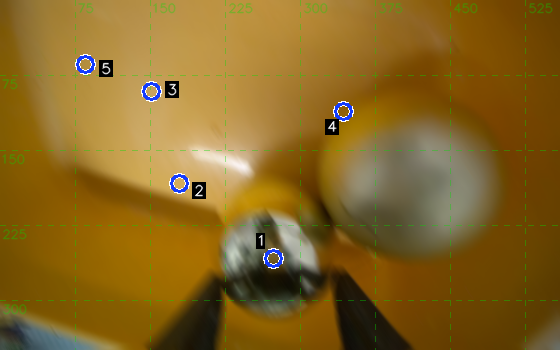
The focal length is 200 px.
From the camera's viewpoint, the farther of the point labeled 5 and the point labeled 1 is the point labeled 5.
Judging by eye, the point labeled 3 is 110 millimetres from the camera.
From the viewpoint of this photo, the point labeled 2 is 127 millimetres away.
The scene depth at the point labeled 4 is 97 millimetres.
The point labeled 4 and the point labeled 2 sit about 106 millimetres from each other.
